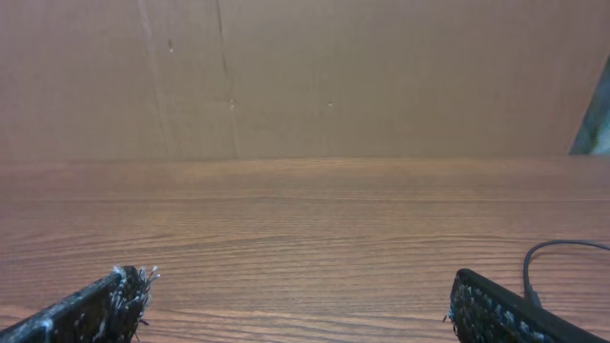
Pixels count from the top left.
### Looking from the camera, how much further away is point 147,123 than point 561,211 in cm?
About 19.7 cm.

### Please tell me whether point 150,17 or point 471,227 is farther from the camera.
Point 150,17.

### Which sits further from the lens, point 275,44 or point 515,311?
Point 275,44.

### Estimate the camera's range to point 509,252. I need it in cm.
About 36.3 cm.

